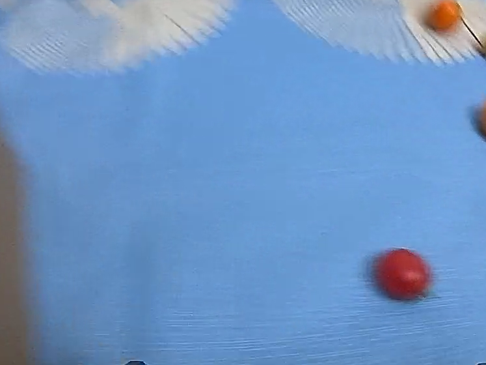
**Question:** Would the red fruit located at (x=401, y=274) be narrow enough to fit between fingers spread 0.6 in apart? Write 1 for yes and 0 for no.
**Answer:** 0

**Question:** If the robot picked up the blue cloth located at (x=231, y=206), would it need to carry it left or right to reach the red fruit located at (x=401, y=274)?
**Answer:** Right.

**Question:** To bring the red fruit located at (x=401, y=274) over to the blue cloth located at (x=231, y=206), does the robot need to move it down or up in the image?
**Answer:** Up.

